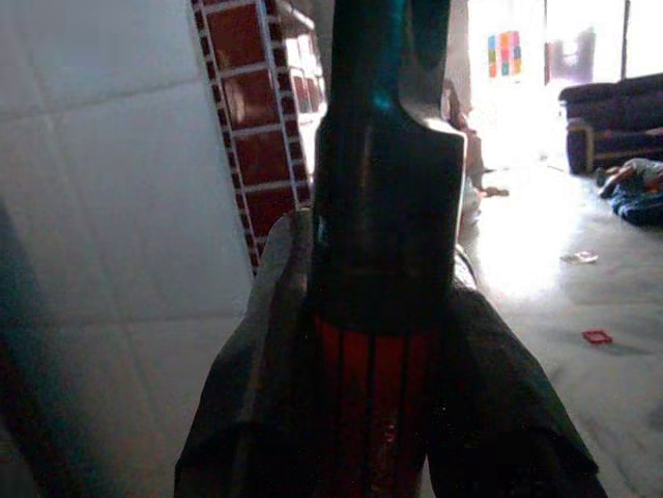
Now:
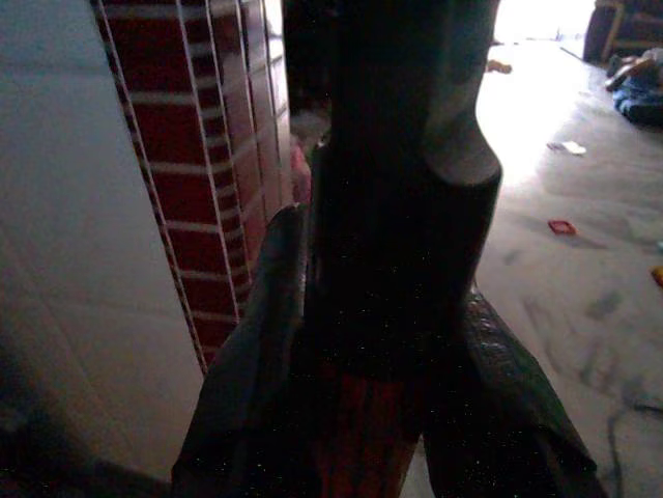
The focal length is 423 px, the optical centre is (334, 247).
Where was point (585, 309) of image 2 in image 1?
[645, 420]
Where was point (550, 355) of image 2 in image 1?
[626, 475]
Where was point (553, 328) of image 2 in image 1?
[620, 444]
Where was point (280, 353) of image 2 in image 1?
on the gripper
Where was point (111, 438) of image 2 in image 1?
out of view
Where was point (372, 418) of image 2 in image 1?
on the gripper
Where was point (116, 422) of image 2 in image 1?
out of view
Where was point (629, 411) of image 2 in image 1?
out of view
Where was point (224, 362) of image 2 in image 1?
on the gripper
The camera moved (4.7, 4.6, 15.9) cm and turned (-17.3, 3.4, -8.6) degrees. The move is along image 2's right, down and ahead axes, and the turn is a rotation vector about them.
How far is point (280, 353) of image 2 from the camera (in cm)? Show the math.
In image 1: it moves with the camera, so can't triangulate
Depth ≈ 5.9 cm
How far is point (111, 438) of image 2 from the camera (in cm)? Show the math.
In image 1: out of view, so can't triangulate
Depth ≈ 60.8 cm
